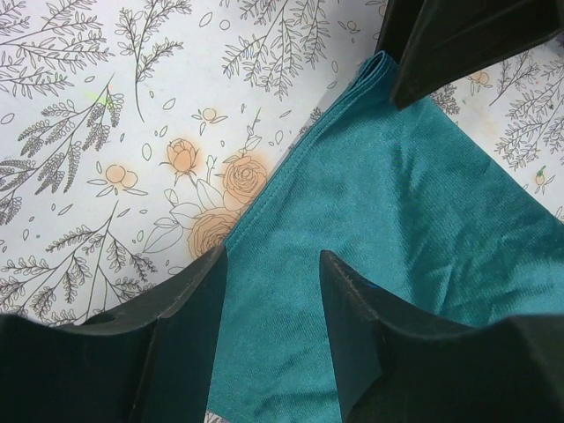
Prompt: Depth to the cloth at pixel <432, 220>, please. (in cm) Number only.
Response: 23.3

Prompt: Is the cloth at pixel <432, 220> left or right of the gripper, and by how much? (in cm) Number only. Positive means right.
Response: 10.7

